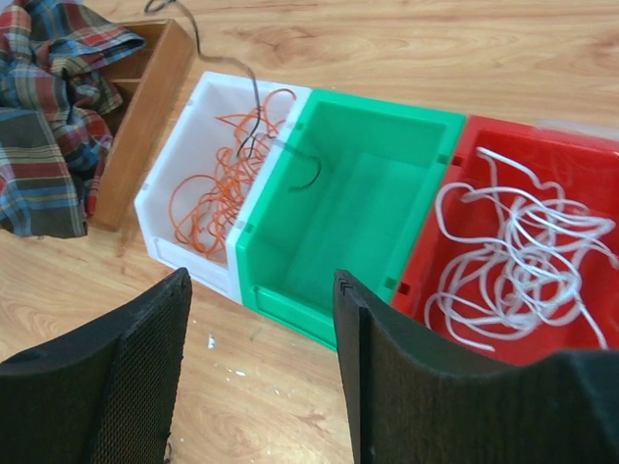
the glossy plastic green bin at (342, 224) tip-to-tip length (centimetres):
18
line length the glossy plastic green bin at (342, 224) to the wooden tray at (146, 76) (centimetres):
29
